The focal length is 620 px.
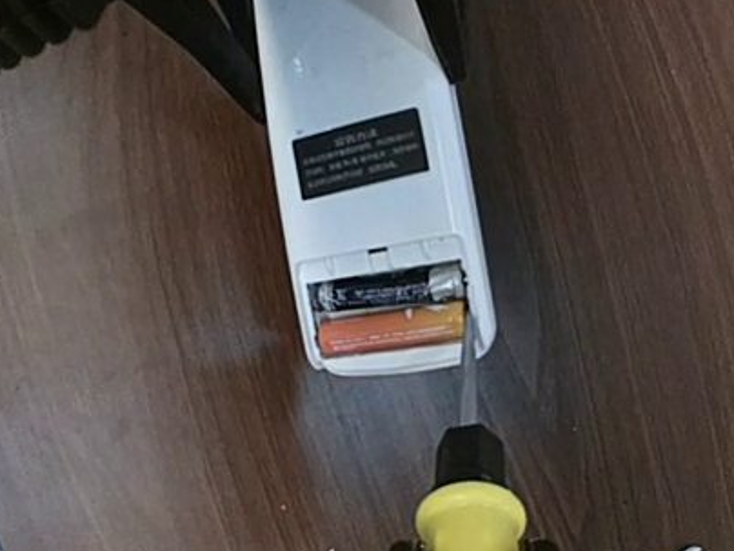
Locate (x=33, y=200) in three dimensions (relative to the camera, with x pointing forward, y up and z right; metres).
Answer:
(0.255, 0.031, -0.154)

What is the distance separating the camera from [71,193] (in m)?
0.258

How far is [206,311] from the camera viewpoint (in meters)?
0.265

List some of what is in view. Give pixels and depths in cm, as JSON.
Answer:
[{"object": "orange battery", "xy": [393, 333], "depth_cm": 16.5}, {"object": "screwdriver", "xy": [467, 540], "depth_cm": 8.7}, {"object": "dark battery", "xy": [378, 293], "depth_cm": 16.6}]

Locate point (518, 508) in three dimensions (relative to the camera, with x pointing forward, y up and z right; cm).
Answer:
(9.6, -3.9, 2.4)

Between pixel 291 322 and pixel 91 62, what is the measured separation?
0.155m

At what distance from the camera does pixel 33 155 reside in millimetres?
256

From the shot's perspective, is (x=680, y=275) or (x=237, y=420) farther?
(x=680, y=275)

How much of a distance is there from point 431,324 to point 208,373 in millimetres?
137

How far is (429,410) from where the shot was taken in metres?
0.277

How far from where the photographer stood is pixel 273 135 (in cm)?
16.8

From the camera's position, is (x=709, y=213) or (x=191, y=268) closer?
(x=191, y=268)

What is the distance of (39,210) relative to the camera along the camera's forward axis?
0.837ft

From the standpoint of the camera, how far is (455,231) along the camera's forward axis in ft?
0.505

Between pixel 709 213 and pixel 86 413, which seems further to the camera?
pixel 709 213

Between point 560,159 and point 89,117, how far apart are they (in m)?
0.231

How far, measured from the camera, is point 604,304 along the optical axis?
295 millimetres

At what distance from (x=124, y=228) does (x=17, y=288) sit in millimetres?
59
